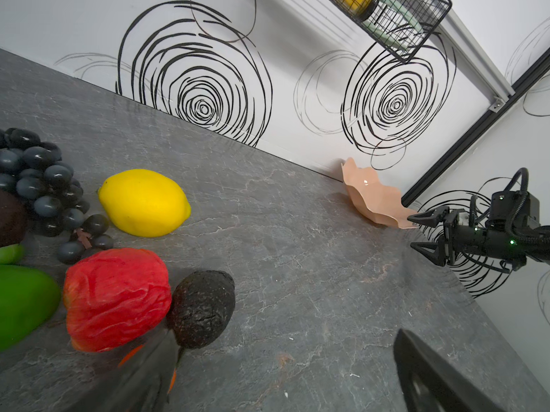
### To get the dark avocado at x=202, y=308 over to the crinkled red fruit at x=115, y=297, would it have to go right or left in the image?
left

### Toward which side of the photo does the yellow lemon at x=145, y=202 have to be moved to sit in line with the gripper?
right

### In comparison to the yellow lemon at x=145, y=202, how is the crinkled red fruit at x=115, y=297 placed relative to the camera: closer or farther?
closer

